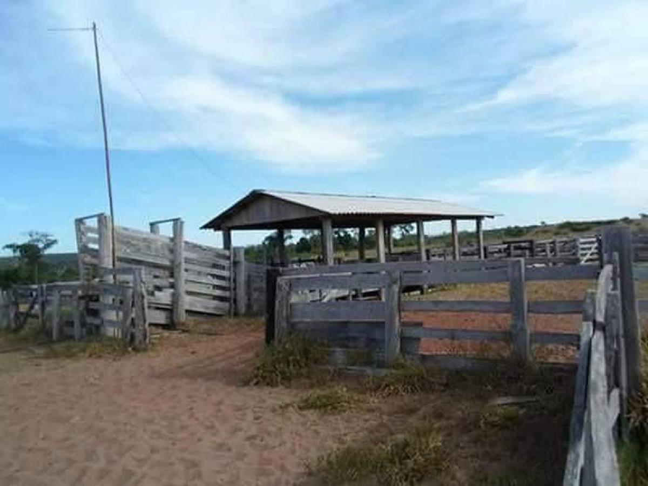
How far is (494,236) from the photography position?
2899 inches

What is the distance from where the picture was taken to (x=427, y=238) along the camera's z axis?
2443 inches

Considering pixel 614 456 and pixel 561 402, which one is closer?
pixel 614 456

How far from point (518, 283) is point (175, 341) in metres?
8.46

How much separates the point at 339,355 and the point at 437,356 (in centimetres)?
141

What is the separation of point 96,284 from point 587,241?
24169mm

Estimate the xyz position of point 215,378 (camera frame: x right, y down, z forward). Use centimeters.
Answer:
(-150, 187, 944)

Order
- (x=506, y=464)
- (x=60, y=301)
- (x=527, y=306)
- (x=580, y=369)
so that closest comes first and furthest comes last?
(x=580, y=369)
(x=506, y=464)
(x=527, y=306)
(x=60, y=301)

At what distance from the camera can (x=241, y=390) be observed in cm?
849

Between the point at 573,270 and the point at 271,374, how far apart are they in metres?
3.89

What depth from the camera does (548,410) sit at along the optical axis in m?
6.01

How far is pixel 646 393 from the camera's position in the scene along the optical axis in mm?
5465

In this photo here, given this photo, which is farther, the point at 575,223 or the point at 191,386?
the point at 575,223

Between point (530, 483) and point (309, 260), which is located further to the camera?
point (309, 260)

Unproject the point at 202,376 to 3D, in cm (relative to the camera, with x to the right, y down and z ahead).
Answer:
(-173, 189, 969)

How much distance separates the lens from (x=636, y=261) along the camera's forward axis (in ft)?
66.2

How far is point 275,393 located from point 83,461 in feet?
8.59

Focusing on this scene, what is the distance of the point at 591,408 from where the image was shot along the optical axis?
10.0 feet

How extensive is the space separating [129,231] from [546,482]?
488 inches

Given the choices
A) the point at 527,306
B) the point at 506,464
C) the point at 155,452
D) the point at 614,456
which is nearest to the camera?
the point at 614,456

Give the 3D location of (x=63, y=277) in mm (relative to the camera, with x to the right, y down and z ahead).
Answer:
(-13487, 1779, 35438)

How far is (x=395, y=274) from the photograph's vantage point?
27.5 ft

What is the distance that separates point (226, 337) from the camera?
1410 centimetres
